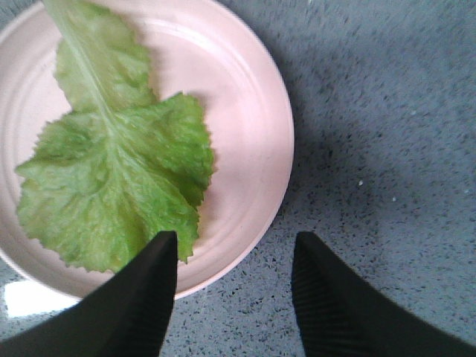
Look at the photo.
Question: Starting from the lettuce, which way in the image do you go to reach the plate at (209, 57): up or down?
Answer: up

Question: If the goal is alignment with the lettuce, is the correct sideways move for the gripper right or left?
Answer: left

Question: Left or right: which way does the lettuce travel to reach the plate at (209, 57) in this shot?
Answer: right

